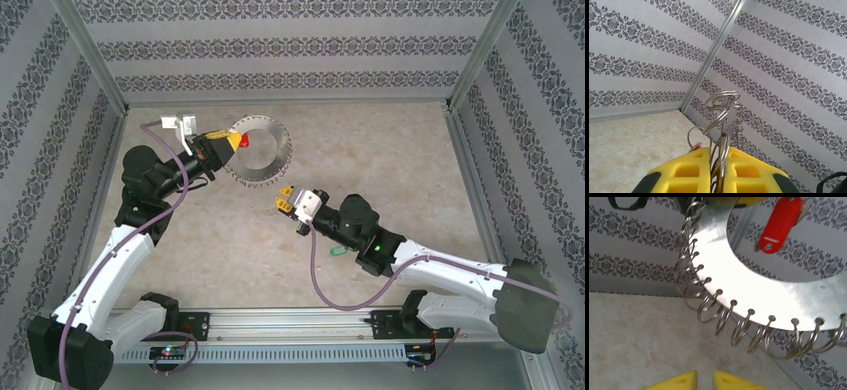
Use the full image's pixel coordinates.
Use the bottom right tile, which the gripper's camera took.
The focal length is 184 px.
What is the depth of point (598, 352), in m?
0.40
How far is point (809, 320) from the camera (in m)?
0.10
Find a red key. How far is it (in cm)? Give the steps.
Location: (781, 222)
Opposite edges: (769, 218), (791, 229)
Apparent size = sqrt((791 - 769)^2 + (229 - 218)^2) = 25 px
Real size ≈ 2.0 cm
Depth = focal length * real size / apparent size = 184 * 2.0 / 25 = 14.7 cm
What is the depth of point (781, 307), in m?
0.10
